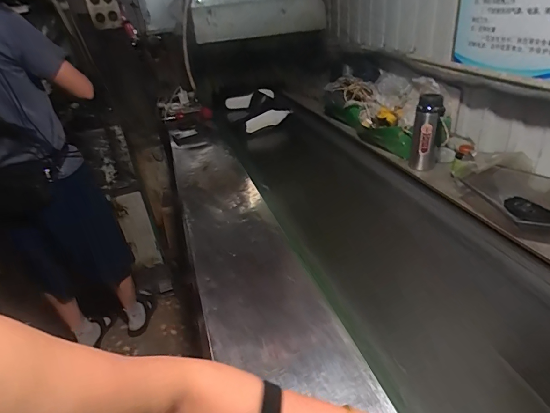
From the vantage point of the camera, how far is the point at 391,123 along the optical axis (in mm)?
1262

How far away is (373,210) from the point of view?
5.894 feet

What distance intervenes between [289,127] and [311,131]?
0.12 m

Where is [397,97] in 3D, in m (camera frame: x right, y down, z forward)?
(0.466, -0.414, 1.361)

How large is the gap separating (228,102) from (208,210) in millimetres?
1237

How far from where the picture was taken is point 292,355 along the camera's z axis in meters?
0.57

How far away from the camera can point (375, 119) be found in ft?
4.47

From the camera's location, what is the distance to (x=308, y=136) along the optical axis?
1.82 meters

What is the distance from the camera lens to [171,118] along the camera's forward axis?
1.80 m

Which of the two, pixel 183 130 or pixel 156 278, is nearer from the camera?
pixel 183 130

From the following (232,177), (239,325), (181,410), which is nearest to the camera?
(181,410)

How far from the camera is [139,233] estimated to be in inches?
72.62

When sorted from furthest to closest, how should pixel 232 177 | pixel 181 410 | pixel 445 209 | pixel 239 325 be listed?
1. pixel 232 177
2. pixel 445 209
3. pixel 239 325
4. pixel 181 410

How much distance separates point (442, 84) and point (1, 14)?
126.0 cm

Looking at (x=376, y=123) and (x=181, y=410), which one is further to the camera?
(x=376, y=123)

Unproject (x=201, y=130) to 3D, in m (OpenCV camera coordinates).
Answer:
(-0.323, -0.331, 1.575)

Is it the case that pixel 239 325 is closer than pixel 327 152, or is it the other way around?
pixel 239 325

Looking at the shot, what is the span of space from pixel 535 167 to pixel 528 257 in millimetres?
313

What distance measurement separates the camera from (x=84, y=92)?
3.641 ft

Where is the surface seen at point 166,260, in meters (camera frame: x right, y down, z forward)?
(-0.631, 0.311, 2.083)

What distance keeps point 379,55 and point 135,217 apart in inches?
53.66

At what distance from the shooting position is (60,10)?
1.35 m

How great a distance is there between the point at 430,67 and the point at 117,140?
1.38m
